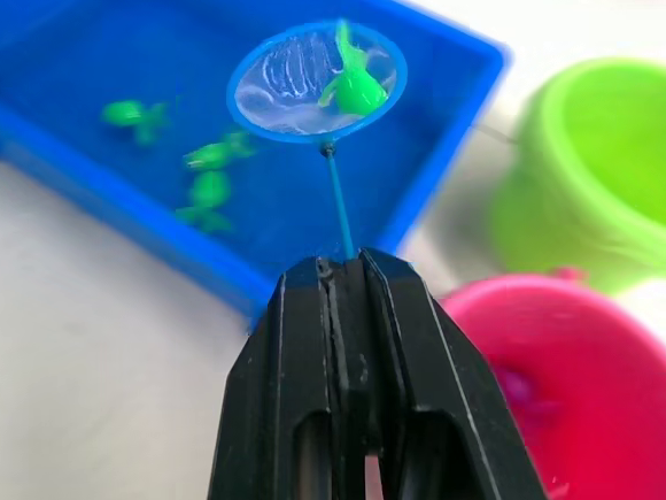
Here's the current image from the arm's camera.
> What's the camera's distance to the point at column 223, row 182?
26 cm
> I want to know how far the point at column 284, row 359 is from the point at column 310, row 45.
18 cm
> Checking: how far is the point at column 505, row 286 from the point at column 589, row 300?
3 cm
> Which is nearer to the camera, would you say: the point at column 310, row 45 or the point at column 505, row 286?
the point at column 505, row 286
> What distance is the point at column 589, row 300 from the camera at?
18 cm
